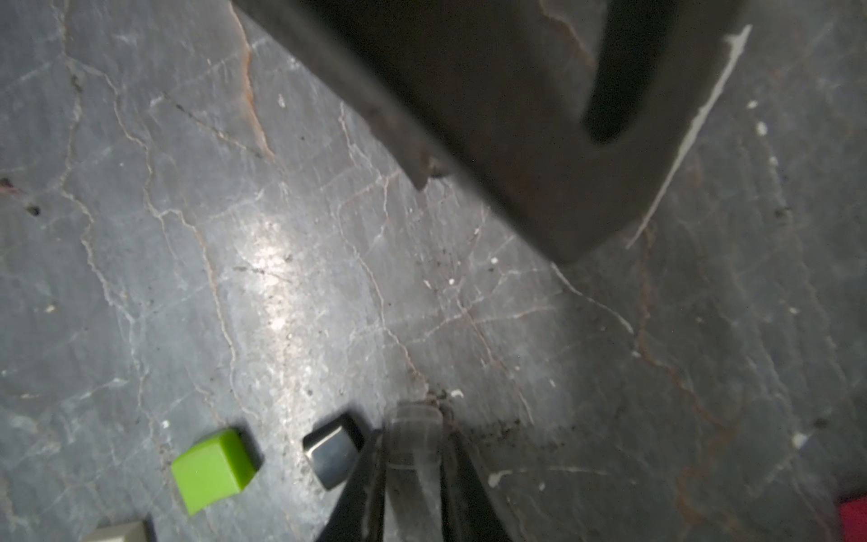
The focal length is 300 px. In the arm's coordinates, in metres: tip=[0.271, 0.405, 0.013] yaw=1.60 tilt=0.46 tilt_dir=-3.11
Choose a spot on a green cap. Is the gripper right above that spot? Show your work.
Green cap: pixel (211, 468)
Where the gripper would land: (420, 441)
Gap right in the picture ≈ -0.063 m
Gap up in the picture ≈ -0.006 m
Picture right, in the arm's axes = (cos(yaw), sin(yaw)) = (cos(1.60), sin(1.60)) = (-0.029, 1.000)
Picture up, in the arm's axes = (-sin(yaw), cos(yaw)) = (-1.000, -0.029)
Move = gap right · picture right + gap up · picture up = -0.063 · (-0.029, 1.000) + (-0.006) · (-1.000, -0.029) = (0.008, -0.063) m
Goal = tip + move = (0.271, 0.405) + (0.008, -0.063) = (0.279, 0.342) m
Length of the move = √(0.008² + (-0.063)²) = 0.064 m
Lined up (within 0.02 m)? 0.064 ≥ 0.02, so no
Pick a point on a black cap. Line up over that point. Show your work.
Black cap: pixel (333, 452)
Where the gripper would land: (420, 441)
Gap right in the picture ≈ -0.027 m
Gap up in the picture ≈ -0.002 m
Picture right, in the arm's axes = (cos(yaw), sin(yaw)) = (cos(1.60), sin(1.60)) = (-0.029, 1.000)
Picture up, in the arm's axes = (-sin(yaw), cos(yaw)) = (-1.000, -0.029)
Move = gap right · picture right + gap up · picture up = -0.027 · (-0.029, 1.000) + (-0.002) · (-1.000, -0.029) = (0.003, -0.027) m
Goal = tip + move = (0.271, 0.405) + (0.003, -0.027) = (0.274, 0.378) m
Length of the move = √(0.003² + (-0.027)²) = 0.027 m
Lined up to begin with (within 0.02 m)? 0.027 ≥ 0.02, so no
